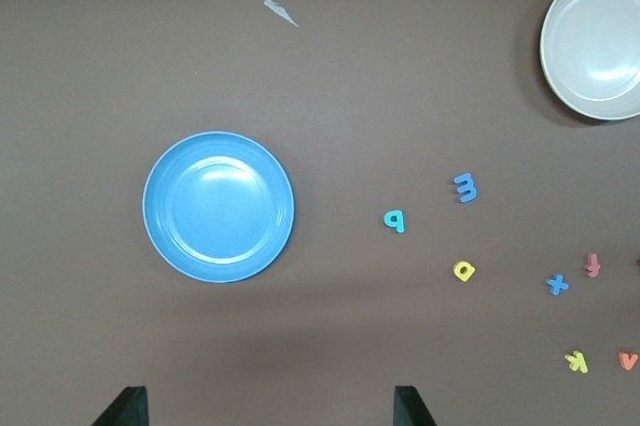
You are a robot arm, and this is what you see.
How far away along the pointing direction is the blue plate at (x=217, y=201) from the gripper fingertips (cm)? Answer: 40.3
Left or right of the gripper: the blue plate? Answer: left
wrist view, how much up or down to line the jaws with the blue plate (cm)? Positive means down. Answer: -7.6
